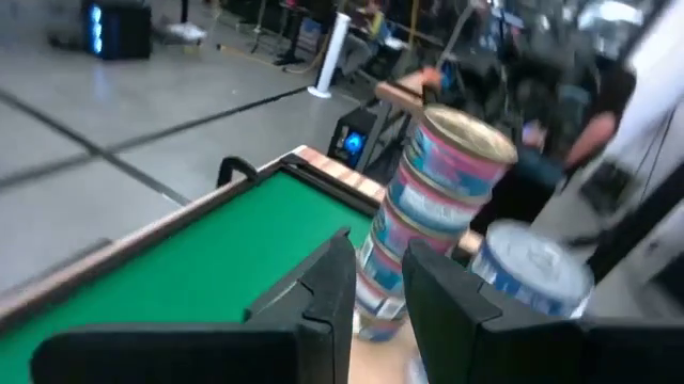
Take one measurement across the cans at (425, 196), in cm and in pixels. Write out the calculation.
True size: about 7.6 cm
Edge pixels: (392, 178), (469, 221)
Size in the image = sqrt((469 - 392)^2 + (221 - 178)^2) = 88 px
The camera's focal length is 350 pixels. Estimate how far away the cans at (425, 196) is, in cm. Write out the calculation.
Depth = focal length * true size / size in the image = 350 * 7.6 / 88 = 30.2 cm
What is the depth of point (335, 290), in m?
0.070
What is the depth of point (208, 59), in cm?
406.7
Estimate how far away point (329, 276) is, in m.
0.076
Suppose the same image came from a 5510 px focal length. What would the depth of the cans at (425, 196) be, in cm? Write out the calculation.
Depth = focal length * true size / size in the image = 5510 * 7.6 / 88 = 475.9 cm
